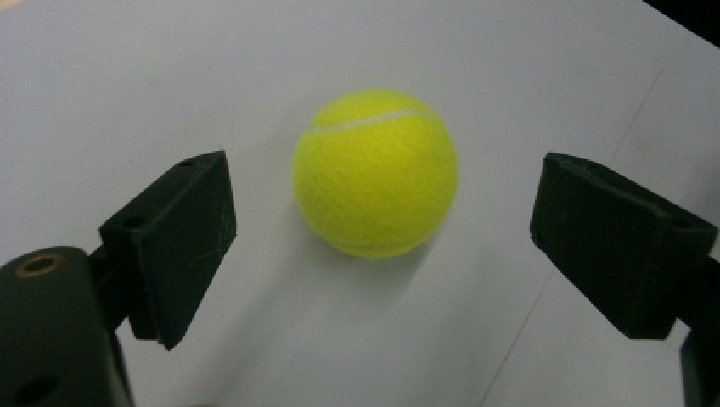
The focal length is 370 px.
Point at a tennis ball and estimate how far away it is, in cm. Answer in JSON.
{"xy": [376, 173], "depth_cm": 12.1}
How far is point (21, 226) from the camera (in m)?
0.150
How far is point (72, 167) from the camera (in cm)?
16.3
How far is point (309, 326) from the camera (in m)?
0.155
